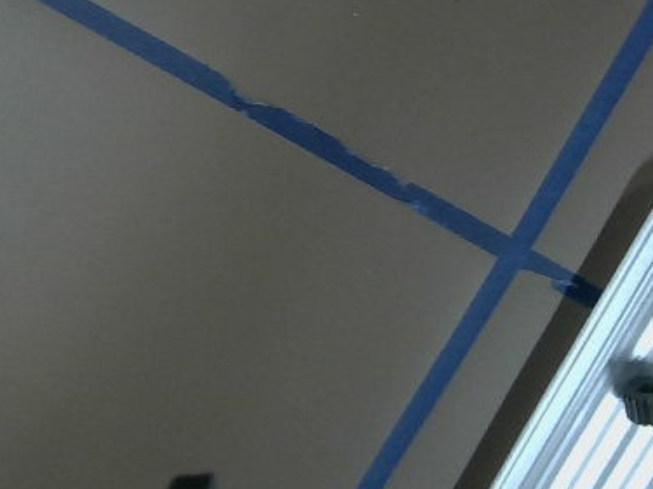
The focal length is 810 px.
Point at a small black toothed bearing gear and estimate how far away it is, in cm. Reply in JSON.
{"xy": [648, 397], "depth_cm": 31.8}
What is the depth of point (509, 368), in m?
0.336
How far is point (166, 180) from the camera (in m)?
0.326
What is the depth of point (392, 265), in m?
0.330
